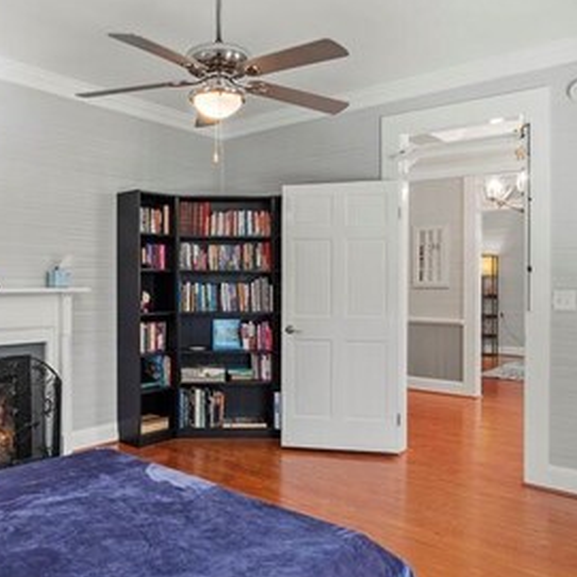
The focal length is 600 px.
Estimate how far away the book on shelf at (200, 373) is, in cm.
517.6
